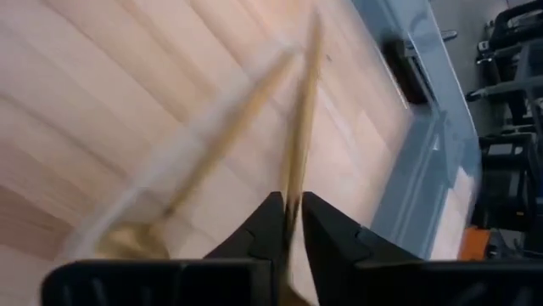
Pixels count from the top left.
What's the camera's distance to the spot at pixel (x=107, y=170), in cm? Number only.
12.2

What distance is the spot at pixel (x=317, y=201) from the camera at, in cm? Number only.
9.6

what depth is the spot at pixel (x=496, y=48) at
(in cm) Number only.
288.0

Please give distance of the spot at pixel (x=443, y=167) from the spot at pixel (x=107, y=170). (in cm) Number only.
30.2

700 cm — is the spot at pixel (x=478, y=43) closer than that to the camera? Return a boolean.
true

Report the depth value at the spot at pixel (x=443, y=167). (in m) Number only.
0.286

